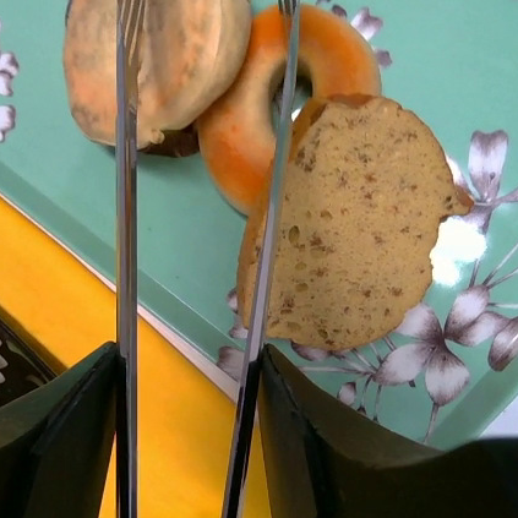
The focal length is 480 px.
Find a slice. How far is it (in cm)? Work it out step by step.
Position in the image: (358, 221)
Edge pixels: (357, 346), (391, 99)
Size in the image = √((391 - 357)² + (346 - 99)²) = 249 px
Actual size ≈ 10.6 cm
Distance from the camera = focal length · actual size / size in the image = 480 · 10.6 / 249 = 20.4 cm
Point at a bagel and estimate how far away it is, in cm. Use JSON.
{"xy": [186, 63], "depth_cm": 19.6}
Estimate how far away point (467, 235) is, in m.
0.228
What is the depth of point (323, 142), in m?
0.180
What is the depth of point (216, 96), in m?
0.204
